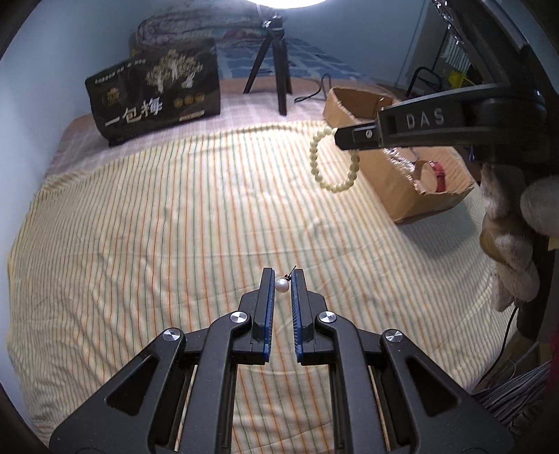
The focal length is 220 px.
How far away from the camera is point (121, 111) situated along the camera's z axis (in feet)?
0.848

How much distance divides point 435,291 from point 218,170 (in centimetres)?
31.9

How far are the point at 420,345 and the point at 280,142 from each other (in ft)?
1.087

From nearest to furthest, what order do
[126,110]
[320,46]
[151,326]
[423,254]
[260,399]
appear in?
1. [260,399]
2. [151,326]
3. [423,254]
4. [126,110]
5. [320,46]

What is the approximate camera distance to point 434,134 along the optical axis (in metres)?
0.059

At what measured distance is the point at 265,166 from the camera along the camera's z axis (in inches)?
11.24

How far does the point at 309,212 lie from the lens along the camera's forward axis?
249mm

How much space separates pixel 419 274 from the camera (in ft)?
0.712

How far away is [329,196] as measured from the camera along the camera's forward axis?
0.266 m

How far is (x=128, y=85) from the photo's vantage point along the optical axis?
234mm

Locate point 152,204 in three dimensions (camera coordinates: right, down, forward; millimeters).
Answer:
(-158, -27, 237)

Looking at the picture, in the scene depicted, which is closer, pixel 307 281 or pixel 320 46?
pixel 307 281

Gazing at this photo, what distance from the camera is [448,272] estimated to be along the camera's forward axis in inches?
8.64

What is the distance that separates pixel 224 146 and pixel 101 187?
0.673ft

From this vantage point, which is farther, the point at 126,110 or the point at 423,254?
the point at 126,110

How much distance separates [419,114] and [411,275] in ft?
0.691

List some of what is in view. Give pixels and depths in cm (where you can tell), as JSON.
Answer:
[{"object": "small pearl earring", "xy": [281, 285], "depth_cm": 14.5}, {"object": "pale bead bracelet", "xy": [333, 163]}, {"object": "striped cloth", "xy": [147, 244], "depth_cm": 20.7}]

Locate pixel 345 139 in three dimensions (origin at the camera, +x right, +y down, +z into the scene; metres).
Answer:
(0.048, -0.064, 0.144)
